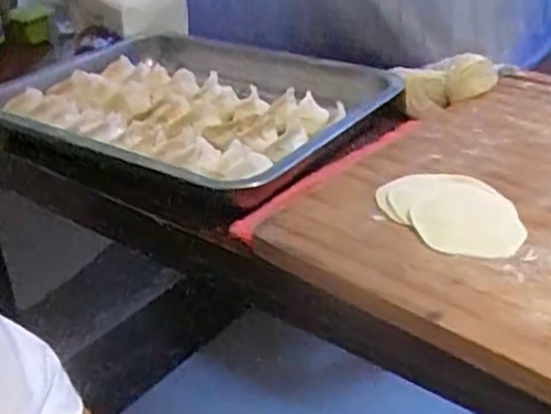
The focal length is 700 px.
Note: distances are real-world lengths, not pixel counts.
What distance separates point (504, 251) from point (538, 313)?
2.40 inches

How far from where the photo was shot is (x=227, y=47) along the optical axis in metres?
0.805

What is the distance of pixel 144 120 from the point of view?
2.161ft

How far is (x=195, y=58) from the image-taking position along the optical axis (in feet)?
2.785

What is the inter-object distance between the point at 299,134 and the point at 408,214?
0.561 ft

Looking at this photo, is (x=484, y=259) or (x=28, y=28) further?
(x=28, y=28)

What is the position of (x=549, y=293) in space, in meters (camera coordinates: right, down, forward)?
(0.157, 0.050, 0.408)

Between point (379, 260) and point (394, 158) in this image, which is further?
point (394, 158)

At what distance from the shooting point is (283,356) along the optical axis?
5.115ft

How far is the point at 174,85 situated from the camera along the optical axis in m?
0.756

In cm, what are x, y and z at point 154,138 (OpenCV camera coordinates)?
(-10.9, -6.2, 62.9)

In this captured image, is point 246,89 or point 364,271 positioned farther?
point 246,89

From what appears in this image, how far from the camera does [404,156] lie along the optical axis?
57.6 centimetres

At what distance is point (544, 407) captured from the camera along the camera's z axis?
0.370m

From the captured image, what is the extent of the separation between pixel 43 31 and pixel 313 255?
71.5 centimetres

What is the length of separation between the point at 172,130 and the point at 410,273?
0.975 feet

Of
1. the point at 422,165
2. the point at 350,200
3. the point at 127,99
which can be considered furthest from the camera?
the point at 127,99

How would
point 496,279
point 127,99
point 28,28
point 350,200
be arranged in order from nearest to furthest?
1. point 496,279
2. point 350,200
3. point 127,99
4. point 28,28

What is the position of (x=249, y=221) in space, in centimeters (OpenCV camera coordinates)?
(-1.9, 1.1, 51.1)

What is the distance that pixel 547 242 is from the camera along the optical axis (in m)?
0.454

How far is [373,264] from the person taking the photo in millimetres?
447

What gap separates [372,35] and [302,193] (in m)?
0.482

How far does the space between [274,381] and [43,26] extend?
93.5 cm
